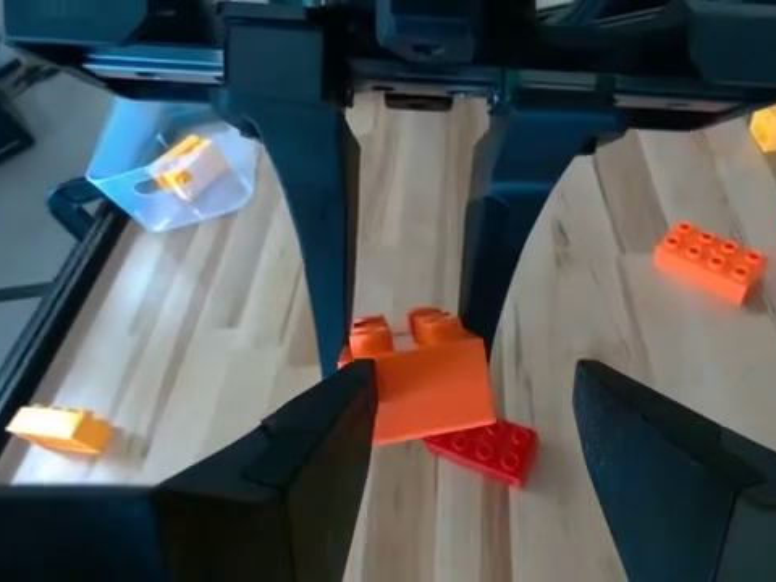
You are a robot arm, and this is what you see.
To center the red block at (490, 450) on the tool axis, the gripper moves 0.022 metres to the right and 0.135 metres down.
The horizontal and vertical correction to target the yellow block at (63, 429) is 0.284 metres to the left and 0.166 metres down.
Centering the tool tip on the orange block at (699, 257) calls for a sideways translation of 0.169 metres to the right.
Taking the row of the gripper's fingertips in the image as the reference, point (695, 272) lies above it.
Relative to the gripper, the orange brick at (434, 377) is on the left.
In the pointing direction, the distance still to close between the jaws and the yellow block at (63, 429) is 0.227 metres.
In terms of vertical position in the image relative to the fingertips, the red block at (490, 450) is further down.
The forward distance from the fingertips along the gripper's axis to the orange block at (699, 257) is 0.248 metres.
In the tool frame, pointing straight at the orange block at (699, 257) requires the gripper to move down.
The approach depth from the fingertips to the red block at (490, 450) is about 0.163 metres.
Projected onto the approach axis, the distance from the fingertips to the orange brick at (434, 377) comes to 0.016 metres.
